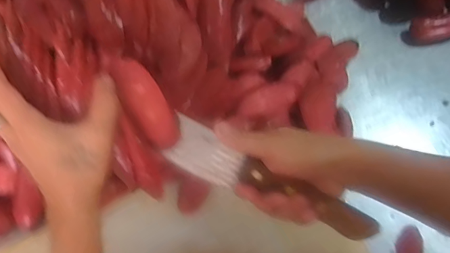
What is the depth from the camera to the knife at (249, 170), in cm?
36.6
